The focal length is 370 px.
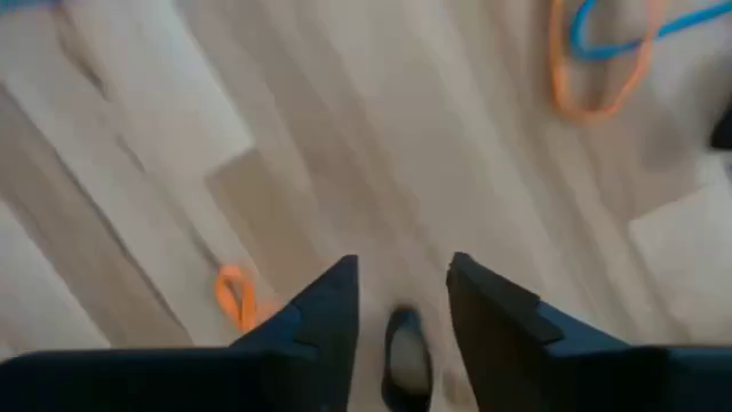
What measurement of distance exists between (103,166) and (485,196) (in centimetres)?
18.4

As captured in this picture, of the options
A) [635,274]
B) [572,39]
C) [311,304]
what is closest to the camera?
[311,304]

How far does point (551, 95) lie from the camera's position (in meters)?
0.158

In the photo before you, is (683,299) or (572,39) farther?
(683,299)

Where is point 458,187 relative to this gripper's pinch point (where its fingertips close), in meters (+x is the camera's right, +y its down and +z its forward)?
(0.028, -0.027, 0.060)

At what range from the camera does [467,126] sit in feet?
0.537

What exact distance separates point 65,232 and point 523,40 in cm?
23.8

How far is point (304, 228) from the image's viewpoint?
179mm

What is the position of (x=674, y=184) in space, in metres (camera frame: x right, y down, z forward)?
(0.133, -0.009, 0.162)

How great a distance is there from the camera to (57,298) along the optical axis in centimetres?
19.7

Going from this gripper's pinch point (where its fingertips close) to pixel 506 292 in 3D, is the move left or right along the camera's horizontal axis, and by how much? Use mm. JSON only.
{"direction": "right", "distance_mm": 18}

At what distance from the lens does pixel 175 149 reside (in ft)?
0.576

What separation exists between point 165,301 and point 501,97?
0.634 feet

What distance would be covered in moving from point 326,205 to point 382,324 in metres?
0.066

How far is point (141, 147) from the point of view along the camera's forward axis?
6.94 inches

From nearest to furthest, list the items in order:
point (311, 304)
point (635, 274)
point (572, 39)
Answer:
point (311, 304)
point (572, 39)
point (635, 274)

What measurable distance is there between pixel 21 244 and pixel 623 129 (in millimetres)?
298

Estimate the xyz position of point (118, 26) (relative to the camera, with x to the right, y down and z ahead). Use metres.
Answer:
(-0.115, -0.080, 0.165)

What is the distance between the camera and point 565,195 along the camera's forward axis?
167mm

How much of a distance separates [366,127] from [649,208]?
5.19 inches

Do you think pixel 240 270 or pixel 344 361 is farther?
pixel 240 270

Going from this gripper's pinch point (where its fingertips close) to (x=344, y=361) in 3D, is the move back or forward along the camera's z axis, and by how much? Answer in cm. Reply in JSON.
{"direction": "back", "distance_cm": 3.1}

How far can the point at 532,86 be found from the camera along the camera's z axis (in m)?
0.158

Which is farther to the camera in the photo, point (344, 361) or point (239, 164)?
point (239, 164)

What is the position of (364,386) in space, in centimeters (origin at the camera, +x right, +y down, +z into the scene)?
(-0.5, 9.5, 19.5)

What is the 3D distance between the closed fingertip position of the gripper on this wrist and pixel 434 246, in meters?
0.070

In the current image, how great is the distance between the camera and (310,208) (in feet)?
0.580
